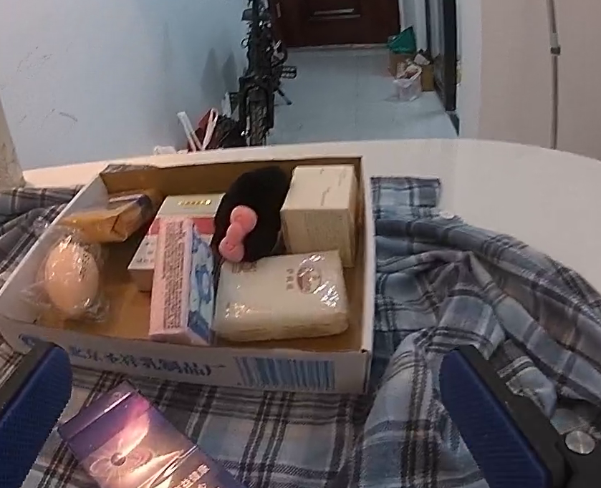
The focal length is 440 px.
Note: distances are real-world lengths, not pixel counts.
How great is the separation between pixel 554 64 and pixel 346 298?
1379mm

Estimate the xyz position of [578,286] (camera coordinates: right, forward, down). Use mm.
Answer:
(171, 230, 28)

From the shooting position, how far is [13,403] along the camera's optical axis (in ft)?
0.242

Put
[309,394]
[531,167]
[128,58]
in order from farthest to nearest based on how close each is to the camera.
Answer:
1. [128,58]
2. [531,167]
3. [309,394]

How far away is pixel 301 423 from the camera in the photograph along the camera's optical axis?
21.4 centimetres

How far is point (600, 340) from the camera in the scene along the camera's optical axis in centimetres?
18.8

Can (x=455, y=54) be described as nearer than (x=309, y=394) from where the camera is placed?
No

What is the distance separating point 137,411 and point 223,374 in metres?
0.049

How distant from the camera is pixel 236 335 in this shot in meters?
0.247

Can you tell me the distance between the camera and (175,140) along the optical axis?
191.6cm

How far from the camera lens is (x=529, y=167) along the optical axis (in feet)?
1.320

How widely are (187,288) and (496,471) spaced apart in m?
0.174

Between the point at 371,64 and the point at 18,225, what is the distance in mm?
3379

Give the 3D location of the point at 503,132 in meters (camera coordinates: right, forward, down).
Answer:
(0.714, 1.379, -0.372)

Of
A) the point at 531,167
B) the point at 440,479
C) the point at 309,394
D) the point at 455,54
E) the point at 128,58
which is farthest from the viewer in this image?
the point at 455,54

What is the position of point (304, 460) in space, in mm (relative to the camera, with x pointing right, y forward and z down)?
(4, 196, 105)

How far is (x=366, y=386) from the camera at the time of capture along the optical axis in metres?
0.216

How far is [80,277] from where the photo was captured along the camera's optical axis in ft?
0.863

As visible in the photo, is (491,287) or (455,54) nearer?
(491,287)

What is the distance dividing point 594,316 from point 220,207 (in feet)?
0.794

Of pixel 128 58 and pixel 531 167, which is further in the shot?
pixel 128 58

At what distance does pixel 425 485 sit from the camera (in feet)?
0.553

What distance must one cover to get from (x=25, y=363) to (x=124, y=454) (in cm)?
11.7
